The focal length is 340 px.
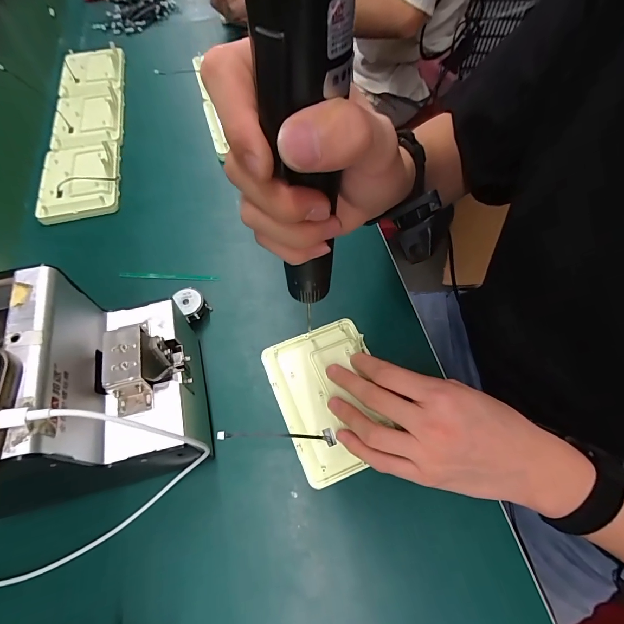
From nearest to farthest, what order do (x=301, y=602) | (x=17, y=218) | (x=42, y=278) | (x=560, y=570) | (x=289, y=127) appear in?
(x=289, y=127) → (x=42, y=278) → (x=301, y=602) → (x=560, y=570) → (x=17, y=218)

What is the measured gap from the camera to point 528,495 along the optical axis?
25.9cm

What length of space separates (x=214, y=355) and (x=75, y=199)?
0.290 m

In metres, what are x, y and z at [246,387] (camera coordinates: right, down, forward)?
(-0.065, 0.076, 0.333)

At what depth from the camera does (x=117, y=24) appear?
27.13 inches

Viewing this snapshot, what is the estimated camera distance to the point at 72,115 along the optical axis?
51.5 centimetres

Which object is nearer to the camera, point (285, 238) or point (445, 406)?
point (285, 238)

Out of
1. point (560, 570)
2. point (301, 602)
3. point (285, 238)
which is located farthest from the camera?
point (560, 570)

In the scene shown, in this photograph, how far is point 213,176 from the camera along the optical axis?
49.3cm

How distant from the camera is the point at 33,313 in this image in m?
0.204

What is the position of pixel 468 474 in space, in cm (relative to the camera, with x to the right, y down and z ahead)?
(11.9, 12.5, 25.8)

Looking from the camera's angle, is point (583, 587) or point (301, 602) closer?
point (301, 602)

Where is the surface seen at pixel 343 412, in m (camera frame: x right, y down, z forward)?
(0.026, 0.085, 0.283)

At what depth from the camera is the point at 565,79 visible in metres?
0.247

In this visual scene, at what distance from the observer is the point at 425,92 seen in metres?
0.837

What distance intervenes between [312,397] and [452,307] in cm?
31.1

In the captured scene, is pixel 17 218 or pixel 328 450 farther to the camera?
pixel 17 218

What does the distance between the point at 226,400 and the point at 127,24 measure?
0.791 m

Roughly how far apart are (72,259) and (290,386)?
1.101 feet

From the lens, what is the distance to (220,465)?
0.289m

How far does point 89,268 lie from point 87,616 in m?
0.360

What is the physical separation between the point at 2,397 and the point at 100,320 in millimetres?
111

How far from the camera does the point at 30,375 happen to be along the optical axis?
0.185 meters
